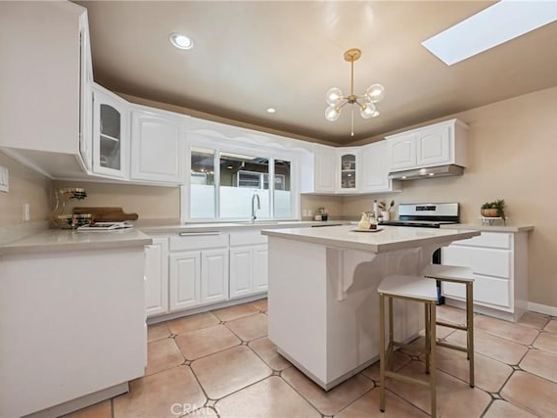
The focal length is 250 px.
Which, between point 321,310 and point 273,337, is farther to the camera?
point 273,337

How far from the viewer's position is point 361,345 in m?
1.68

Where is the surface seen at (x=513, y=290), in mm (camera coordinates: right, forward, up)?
(2297, 2496, -794)

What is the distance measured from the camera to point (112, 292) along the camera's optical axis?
1.42 meters

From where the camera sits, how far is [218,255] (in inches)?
111

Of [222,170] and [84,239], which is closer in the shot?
[84,239]

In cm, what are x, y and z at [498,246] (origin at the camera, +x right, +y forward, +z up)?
(224, 260, -38)

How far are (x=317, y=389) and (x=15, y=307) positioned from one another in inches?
64.8

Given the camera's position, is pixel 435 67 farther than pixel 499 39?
Yes

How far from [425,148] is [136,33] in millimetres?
3298

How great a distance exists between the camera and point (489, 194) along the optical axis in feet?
10.1

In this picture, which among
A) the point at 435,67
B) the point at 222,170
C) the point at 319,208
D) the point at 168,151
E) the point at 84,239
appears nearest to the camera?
the point at 84,239

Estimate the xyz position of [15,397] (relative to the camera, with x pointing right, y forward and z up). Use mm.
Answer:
(-1257, 1205, -902)

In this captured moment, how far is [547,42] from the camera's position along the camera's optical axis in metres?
1.95

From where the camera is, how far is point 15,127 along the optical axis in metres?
1.23

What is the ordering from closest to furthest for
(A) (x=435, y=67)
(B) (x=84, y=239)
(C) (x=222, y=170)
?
(B) (x=84, y=239)
(A) (x=435, y=67)
(C) (x=222, y=170)

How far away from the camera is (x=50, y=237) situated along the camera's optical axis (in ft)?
5.08

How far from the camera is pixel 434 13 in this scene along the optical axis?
5.36ft

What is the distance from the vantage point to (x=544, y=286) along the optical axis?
8.88 feet

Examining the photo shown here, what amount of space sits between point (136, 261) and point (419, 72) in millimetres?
2801

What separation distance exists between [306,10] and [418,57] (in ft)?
3.61

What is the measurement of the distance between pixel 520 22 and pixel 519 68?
2.25 ft

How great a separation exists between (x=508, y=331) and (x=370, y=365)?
154cm
